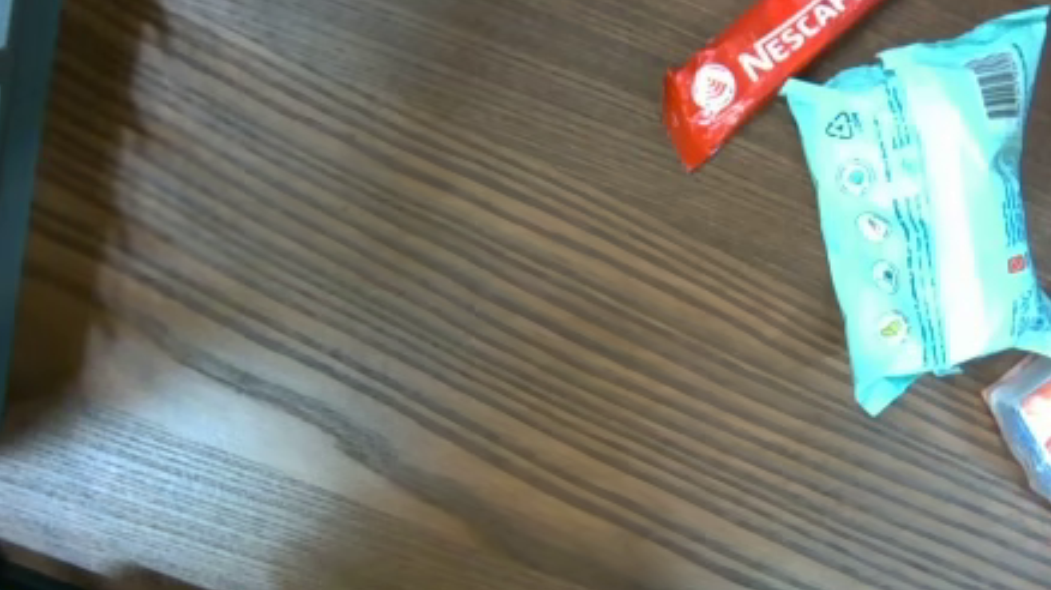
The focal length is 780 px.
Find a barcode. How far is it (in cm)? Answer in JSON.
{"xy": [997, 70], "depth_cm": 24.5}
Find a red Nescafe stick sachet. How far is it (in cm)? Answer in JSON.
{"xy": [735, 75], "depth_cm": 26.7}
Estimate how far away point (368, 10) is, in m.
0.272
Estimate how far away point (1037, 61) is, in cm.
24.9
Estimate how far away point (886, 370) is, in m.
0.279
